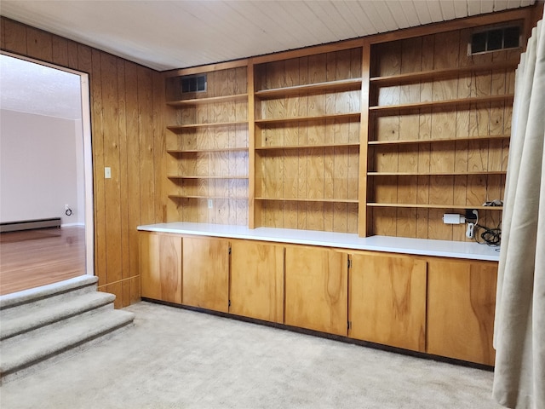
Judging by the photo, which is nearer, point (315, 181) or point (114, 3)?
point (114, 3)

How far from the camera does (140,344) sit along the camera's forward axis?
2926 mm

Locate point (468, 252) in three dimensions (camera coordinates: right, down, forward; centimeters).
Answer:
(136, 33, 258)

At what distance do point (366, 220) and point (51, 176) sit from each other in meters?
7.16

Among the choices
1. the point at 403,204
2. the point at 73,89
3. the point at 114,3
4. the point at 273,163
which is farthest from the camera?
the point at 73,89

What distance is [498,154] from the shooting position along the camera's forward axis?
9.52 ft

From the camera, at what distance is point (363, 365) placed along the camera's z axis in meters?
2.64

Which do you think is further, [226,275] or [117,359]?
[226,275]

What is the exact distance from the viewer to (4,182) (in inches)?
276

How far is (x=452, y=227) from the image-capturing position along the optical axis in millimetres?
3070

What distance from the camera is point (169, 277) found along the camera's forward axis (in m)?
3.78

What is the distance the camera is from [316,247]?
120 inches

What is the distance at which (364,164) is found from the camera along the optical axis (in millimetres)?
3137

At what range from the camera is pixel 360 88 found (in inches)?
132

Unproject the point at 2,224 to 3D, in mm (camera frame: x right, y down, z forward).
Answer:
(-4998, 370, 6898)

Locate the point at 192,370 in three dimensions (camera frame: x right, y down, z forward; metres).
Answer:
(-0.55, 1.12, 2.53)

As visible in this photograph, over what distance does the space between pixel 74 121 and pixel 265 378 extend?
7824 millimetres

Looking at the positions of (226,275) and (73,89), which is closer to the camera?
(226,275)

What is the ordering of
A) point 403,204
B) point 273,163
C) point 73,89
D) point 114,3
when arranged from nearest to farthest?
1. point 114,3
2. point 403,204
3. point 273,163
4. point 73,89

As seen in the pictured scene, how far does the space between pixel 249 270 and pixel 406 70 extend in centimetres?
219

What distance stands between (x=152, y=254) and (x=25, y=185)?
508cm

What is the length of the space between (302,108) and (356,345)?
2.19 meters

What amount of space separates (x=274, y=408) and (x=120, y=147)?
281cm
